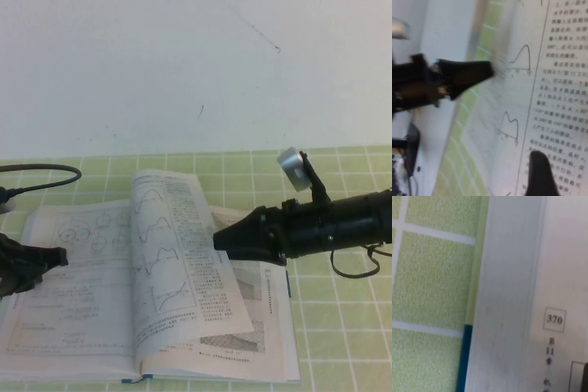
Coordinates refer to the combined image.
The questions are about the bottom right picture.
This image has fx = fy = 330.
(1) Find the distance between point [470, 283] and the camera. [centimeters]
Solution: 15.1 centimeters
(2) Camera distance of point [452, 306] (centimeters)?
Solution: 14.6 centimeters
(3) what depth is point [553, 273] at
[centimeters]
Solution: 13.1 centimeters
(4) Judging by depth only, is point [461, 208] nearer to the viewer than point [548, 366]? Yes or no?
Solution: No
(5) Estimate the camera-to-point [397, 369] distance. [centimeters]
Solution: 13.5 centimeters
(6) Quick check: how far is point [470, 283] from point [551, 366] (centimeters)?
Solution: 5.3 centimeters
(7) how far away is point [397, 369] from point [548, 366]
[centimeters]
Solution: 6.2 centimeters
